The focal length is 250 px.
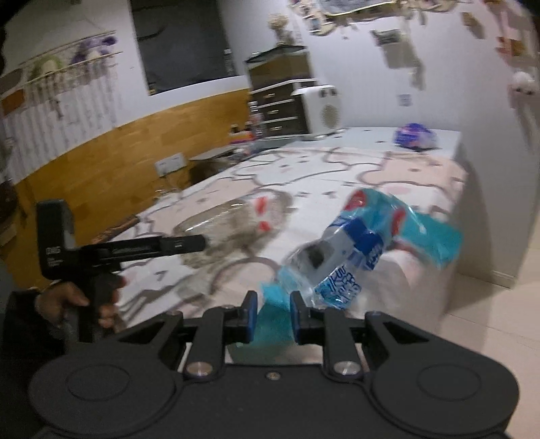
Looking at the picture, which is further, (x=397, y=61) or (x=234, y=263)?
(x=397, y=61)

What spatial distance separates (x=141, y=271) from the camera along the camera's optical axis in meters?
0.382

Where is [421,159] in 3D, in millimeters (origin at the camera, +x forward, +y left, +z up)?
(515, -354, 181)

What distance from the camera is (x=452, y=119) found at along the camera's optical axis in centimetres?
79.2

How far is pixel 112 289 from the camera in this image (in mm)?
227

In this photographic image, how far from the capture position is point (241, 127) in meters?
1.548

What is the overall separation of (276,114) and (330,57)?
0.431 metres

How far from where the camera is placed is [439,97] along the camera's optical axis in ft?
2.569

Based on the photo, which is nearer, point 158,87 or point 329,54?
point 329,54

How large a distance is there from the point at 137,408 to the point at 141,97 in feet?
4.854

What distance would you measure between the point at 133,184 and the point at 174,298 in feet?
3.728

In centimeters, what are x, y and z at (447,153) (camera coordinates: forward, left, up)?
(55.8, -48.2, 22.8)

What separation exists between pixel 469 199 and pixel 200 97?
5.127 ft

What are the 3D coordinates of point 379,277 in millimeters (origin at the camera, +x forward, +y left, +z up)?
(249, -111, -46)

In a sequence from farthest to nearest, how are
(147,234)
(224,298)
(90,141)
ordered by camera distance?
1. (90,141)
2. (147,234)
3. (224,298)

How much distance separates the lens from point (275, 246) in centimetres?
35.8

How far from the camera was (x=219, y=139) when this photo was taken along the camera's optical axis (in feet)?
4.810

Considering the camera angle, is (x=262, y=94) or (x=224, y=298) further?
(x=262, y=94)

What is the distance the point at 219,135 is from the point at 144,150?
488 millimetres

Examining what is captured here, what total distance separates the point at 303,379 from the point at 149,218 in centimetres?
65.8

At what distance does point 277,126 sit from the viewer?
1.243 m

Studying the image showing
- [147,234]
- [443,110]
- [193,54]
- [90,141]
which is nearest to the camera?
[147,234]

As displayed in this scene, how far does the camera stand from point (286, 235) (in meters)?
0.378
